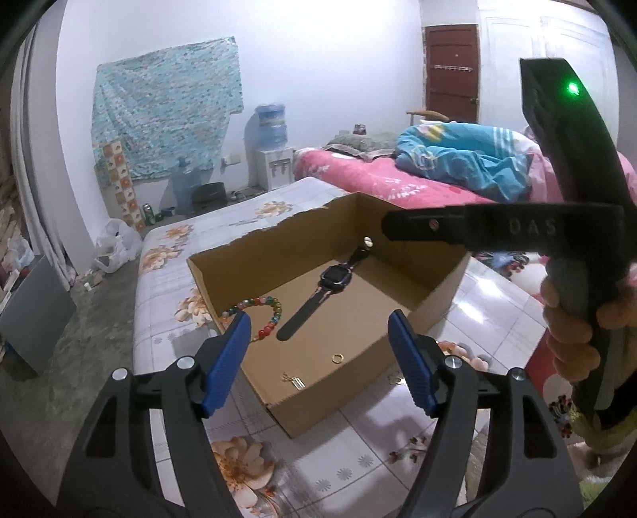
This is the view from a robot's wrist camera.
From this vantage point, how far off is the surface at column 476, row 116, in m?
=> 2.012
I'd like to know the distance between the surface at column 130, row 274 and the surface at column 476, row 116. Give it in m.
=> 3.474
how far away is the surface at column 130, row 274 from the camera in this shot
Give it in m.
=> 1.165
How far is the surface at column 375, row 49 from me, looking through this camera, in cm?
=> 192.5
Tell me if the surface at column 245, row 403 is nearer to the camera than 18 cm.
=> nope
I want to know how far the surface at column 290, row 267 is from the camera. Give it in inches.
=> 15.3
